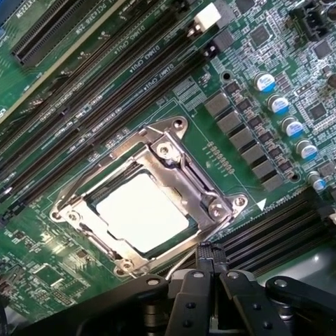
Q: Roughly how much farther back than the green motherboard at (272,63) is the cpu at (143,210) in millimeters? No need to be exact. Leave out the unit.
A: 32
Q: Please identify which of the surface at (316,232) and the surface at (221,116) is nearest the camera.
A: surface at (221,116)
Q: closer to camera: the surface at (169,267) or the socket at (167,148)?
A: socket at (167,148)
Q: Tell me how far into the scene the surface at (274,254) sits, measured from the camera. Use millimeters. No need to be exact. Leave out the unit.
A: 163
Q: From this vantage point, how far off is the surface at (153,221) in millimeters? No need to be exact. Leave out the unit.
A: 157
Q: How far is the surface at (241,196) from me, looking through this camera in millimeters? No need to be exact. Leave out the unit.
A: 151
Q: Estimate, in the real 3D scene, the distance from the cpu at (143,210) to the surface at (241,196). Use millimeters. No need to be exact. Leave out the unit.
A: 55
